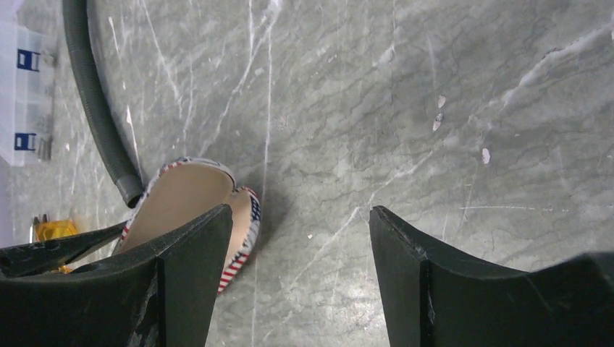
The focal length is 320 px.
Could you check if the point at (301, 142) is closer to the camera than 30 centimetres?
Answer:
yes
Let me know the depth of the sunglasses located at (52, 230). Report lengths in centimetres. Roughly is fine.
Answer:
45 centimetres
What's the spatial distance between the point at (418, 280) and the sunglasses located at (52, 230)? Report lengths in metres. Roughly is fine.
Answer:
0.55 metres
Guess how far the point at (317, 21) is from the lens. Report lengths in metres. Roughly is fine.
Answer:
0.22 metres
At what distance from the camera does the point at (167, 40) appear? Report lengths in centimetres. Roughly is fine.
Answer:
32 centimetres
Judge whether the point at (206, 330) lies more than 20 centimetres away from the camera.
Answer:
no
